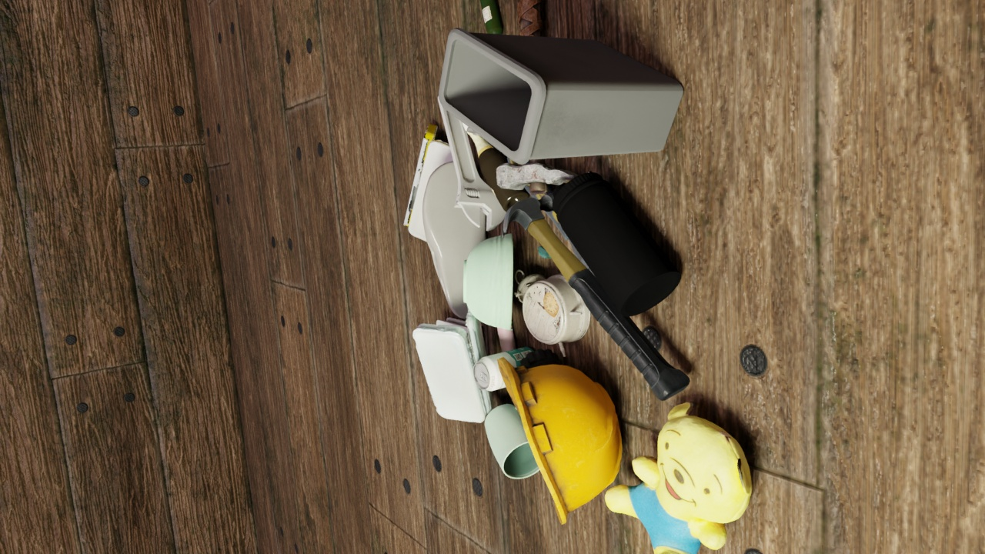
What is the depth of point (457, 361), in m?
1.14
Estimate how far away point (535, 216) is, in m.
1.02
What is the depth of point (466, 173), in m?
1.16
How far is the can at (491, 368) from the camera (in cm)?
112.7
